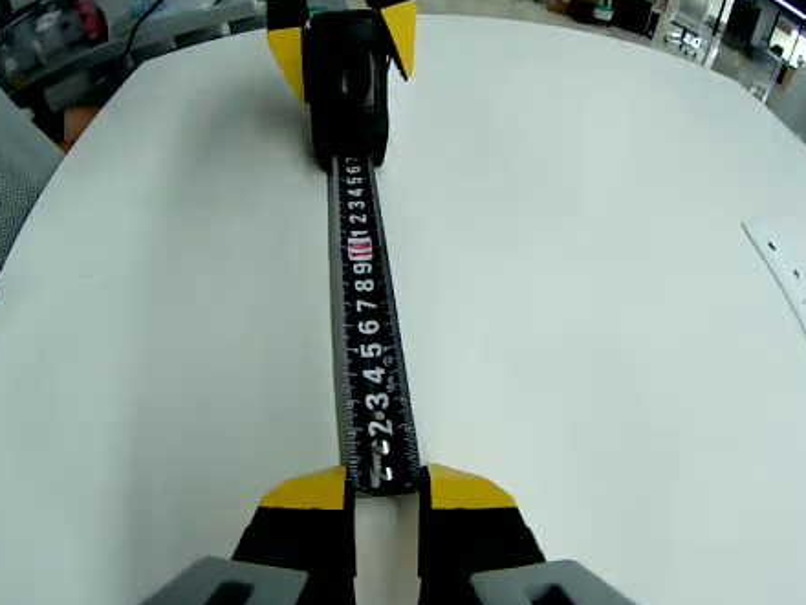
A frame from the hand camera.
### For this image, determine the depth of the tape measure. Answer in m.
0.122m

### how wide would u say the tape measure is
Answer in m.
0.024m

